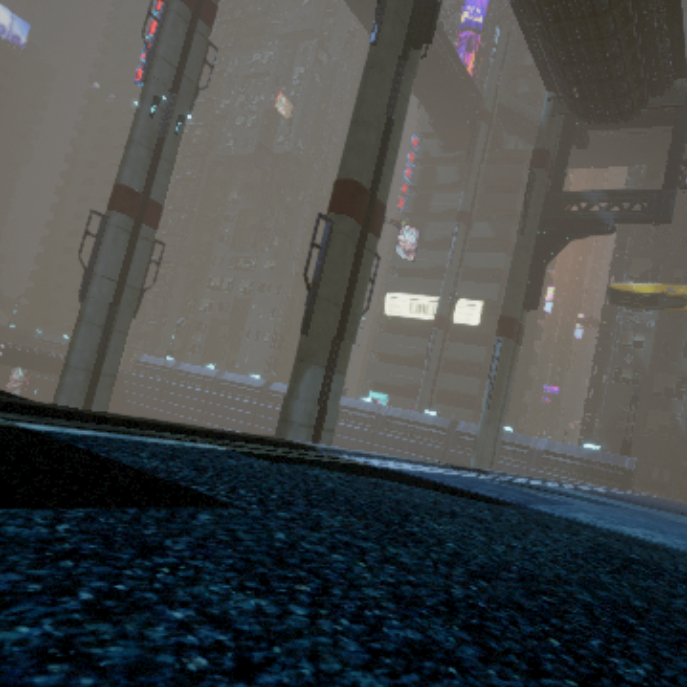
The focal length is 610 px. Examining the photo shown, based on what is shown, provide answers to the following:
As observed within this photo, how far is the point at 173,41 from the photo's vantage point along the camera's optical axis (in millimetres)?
24451

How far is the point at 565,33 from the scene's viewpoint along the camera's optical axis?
2275 cm

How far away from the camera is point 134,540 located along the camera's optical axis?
1.40 metres

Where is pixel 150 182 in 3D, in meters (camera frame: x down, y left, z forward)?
(-6.36, 7.68, 24.23)

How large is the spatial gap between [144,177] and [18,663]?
2552 cm

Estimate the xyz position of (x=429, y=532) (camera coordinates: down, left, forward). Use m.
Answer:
(0.78, -0.35, 2.51)

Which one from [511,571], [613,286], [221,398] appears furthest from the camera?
[221,398]

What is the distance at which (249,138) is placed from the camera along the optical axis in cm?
7826

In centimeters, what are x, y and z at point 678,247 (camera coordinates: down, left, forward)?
(-789, -2766, 5091)

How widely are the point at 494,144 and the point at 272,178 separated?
29219 mm

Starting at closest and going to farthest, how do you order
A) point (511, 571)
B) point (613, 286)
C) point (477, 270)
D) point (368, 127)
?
point (511, 571), point (368, 127), point (613, 286), point (477, 270)

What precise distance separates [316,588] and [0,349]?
61.7 metres

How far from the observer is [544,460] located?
40.9 meters

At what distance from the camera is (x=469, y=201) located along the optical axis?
167 feet

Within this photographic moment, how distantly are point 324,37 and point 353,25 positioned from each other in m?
3.94

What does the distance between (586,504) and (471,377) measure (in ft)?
162

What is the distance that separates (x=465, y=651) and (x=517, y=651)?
0.47 feet

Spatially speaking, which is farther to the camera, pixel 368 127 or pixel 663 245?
pixel 663 245

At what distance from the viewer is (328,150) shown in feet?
255

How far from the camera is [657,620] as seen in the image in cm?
185

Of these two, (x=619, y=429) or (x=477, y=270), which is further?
(x=477, y=270)

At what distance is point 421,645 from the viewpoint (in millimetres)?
1147

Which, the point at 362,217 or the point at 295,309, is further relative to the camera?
the point at 295,309
